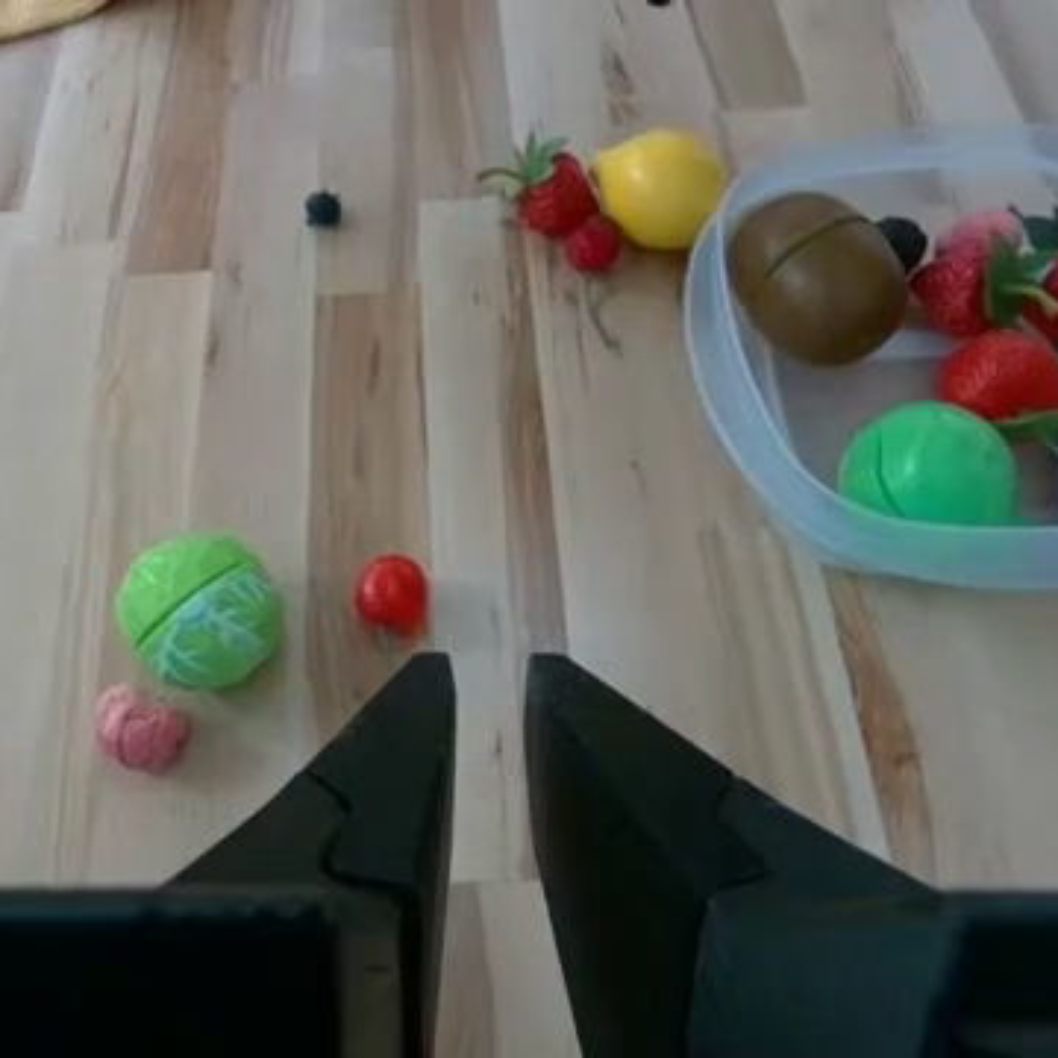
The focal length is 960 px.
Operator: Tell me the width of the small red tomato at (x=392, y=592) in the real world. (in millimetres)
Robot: That'd be about 23 mm.
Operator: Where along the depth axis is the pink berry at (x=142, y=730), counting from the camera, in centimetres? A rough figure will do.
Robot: It's about 29 cm away.
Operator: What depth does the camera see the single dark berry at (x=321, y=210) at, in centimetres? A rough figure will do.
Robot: Depth: 39 cm.
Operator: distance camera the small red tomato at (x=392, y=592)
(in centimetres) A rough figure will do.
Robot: It's roughly 30 cm from the lens.
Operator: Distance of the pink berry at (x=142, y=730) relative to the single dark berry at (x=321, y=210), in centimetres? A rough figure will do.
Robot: I'd say 22 cm.
